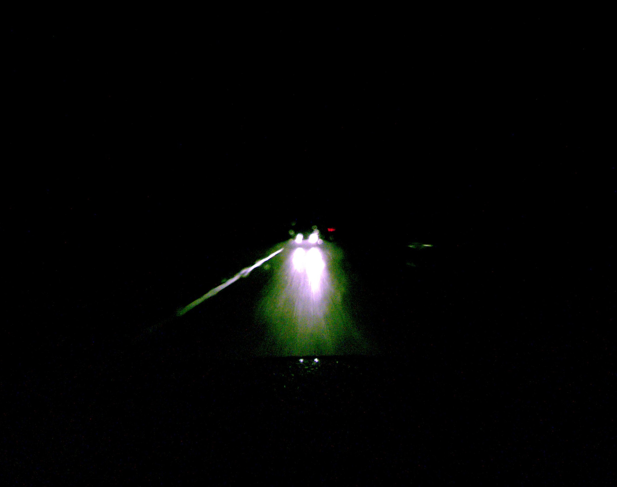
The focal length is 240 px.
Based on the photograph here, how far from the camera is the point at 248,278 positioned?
916 cm

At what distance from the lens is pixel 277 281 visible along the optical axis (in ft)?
27.8

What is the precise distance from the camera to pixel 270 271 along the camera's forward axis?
10.7 m

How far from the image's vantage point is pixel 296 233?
5616 centimetres

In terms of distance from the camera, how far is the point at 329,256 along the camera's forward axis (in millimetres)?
15202

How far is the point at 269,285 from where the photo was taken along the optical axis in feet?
25.9

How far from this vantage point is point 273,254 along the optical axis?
17.6 meters

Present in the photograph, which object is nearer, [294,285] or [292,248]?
[294,285]

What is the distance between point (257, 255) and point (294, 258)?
3.46 meters

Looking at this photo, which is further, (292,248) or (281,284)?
(292,248)

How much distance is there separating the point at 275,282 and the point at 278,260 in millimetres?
6039

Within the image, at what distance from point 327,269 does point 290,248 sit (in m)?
13.2

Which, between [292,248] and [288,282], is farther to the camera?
[292,248]

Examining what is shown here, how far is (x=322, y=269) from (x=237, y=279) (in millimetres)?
3672

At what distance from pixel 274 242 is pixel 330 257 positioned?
19009mm

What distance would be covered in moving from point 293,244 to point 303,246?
372 centimetres

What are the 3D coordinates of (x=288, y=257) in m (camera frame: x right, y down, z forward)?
(-1.30, 0.90, 15.84)

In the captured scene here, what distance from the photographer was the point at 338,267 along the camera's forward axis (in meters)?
10.8

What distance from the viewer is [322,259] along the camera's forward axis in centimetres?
1369

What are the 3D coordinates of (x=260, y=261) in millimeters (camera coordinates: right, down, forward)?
(-2612, 964, 13193)

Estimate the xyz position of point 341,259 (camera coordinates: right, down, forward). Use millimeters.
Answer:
(1812, 904, 13382)
